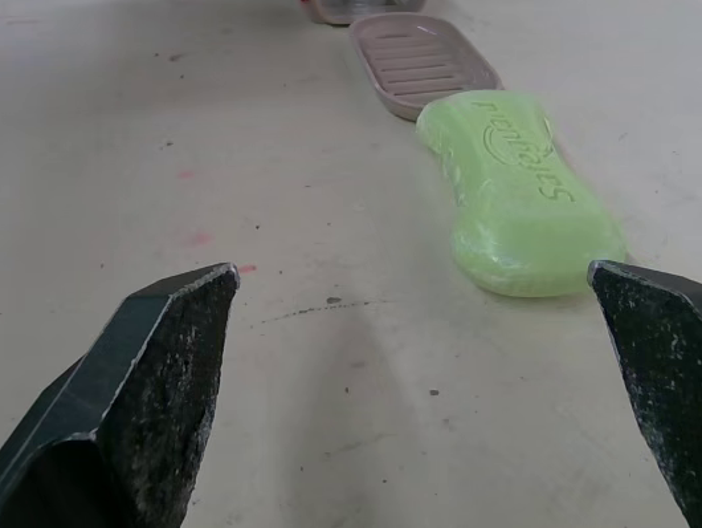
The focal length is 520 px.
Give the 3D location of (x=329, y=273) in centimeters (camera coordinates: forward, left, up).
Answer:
(16.2, 0.7, -0.3)

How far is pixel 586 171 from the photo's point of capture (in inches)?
7.99

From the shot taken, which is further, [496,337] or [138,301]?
[496,337]

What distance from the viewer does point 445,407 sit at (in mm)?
130

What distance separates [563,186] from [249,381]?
0.107 meters

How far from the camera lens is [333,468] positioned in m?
0.119

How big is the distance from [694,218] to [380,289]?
0.122m

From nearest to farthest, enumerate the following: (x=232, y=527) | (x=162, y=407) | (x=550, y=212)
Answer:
1. (x=162, y=407)
2. (x=232, y=527)
3. (x=550, y=212)

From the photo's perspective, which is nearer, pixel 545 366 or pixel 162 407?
pixel 162 407

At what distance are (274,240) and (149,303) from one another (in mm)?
100

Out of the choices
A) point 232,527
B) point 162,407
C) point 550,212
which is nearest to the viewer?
point 162,407

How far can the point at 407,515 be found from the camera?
11.2 centimetres

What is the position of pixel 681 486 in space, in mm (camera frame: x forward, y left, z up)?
(74, -48, -32)

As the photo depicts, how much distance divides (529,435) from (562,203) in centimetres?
6.6

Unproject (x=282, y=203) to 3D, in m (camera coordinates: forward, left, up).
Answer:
(0.186, 0.024, 0.022)

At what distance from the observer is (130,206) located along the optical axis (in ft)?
0.603

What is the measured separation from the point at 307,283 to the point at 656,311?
100 millimetres

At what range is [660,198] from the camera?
19.1cm

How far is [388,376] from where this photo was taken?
137mm

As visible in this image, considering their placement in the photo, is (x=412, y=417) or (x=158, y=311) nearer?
(x=158, y=311)

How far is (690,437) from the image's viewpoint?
0.071 m

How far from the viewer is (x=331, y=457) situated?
0.397 feet

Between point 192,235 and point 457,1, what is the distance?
26.5cm
